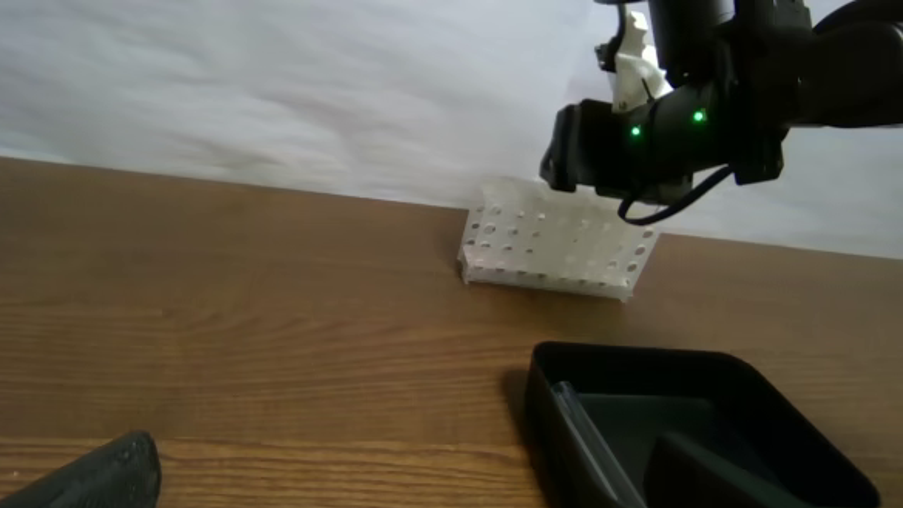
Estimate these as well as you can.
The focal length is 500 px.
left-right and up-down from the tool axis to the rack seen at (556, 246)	14.1cm to the right / 11.1cm down
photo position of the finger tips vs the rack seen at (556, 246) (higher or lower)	lower
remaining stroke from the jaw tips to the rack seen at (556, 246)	38.0cm
